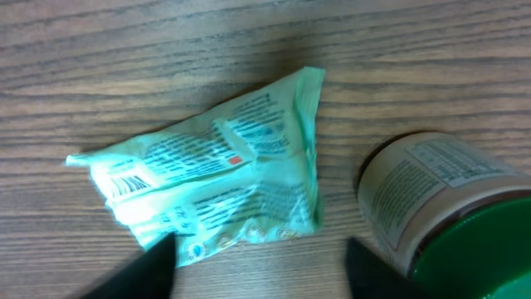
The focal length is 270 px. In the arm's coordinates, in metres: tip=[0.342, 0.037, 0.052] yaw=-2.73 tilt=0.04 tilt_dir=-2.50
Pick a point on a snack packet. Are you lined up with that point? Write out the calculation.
Snack packet: pixel (209, 179)
Going straight down, the gripper lands at: (260, 198)
Gap right in the picture ≈ -0.023 m
Gap up in the picture ≈ 0.007 m
Picture right, in the arm's axes = (cos(yaw), sin(yaw)) = (cos(-2.73), sin(-2.73)) = (-0.916, -0.400)
Picture up, in the arm's axes = (-sin(yaw), cos(yaw)) = (0.400, -0.916)
Move = gap right * picture right + gap up * picture up = -0.023 * (-0.916, -0.400) + 0.007 * (0.400, -0.916) = (0.024, 0.003) m
Target = tip + move = (0.342, 0.037) + (0.024, 0.003) = (0.366, 0.040) m
Length of the move = sqrt(0.024^2 + 0.003^2) = 0.024 m
Lined up (within 0.02 m)? 0.024 >= 0.02, so no
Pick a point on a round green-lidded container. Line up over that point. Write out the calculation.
Round green-lidded container: pixel (473, 265)
Going straight down, the gripper lands at: (260, 198)
Gap right in the picture ≈ 0.061 m
Gap up in the picture ≈ 0.008 m (as if seen from straight overhead; perspective puts the point's pixel below the landing spot)
Picture right, in the arm's axes = (cos(yaw), sin(yaw)) = (cos(-2.73), sin(-2.73)) = (-0.916, -0.400)
Picture up, in the arm's axes = (-sin(yaw), cos(yaw)) = (0.400, -0.916)
Move = gap right * picture right + gap up * picture up = 0.061 * (-0.916, -0.400) + 0.008 * (0.400, -0.916) = (-0.053, -0.032) m
Target = tip + move = (0.342, 0.037) + (-0.053, -0.032) = (0.289, 0.005) m
Length of the move = sqrt((-0.053)^2 + (-0.032)^2) = 0.062 m
Already lined up (within 0.02 m)? 0.062 >= 0.02, so no
